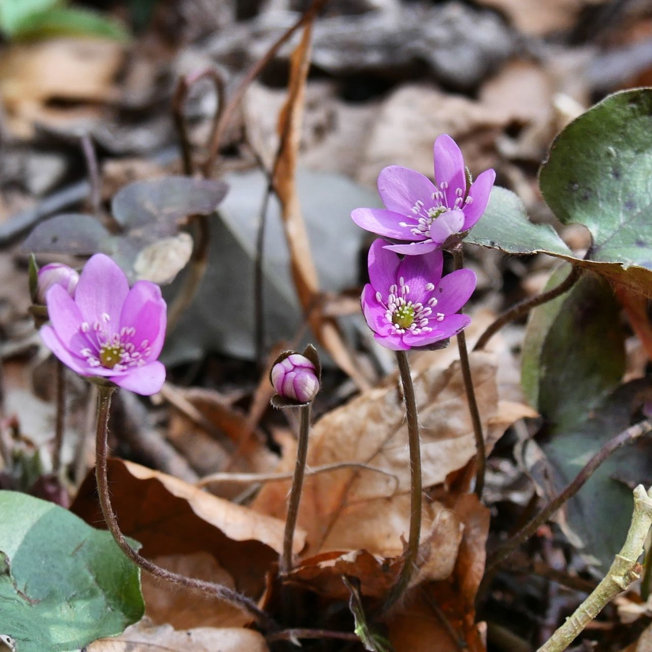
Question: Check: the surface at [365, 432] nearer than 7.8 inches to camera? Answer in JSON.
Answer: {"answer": false}

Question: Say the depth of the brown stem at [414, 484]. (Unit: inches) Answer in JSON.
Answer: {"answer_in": 8.9}

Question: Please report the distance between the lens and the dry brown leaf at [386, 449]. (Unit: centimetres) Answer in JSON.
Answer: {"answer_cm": 27.3}

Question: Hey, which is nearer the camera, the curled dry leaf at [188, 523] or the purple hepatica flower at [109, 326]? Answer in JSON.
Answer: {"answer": "purple hepatica flower"}

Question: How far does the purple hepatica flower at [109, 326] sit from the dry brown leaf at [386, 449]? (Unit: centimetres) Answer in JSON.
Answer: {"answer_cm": 8.2}

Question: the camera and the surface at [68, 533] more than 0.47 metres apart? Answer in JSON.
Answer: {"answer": false}

